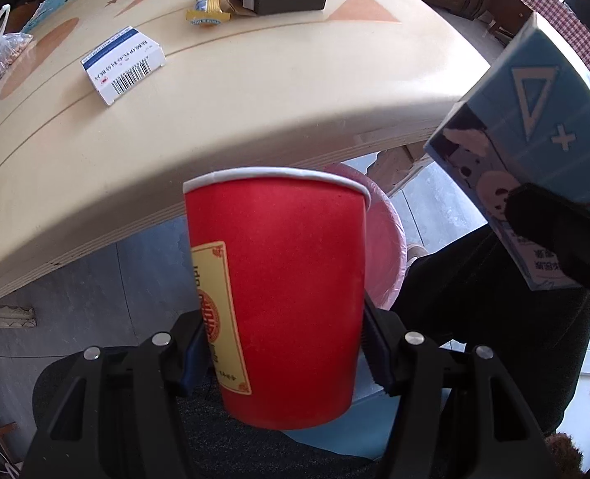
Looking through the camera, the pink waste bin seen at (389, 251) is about 35.9 centimeters away.
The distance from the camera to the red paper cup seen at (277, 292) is 7.2 centimeters.
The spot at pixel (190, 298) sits 56.2 centimeters from the camera.
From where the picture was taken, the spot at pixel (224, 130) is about 14.2 centimeters away.
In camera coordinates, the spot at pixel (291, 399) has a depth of 6.9 centimeters.
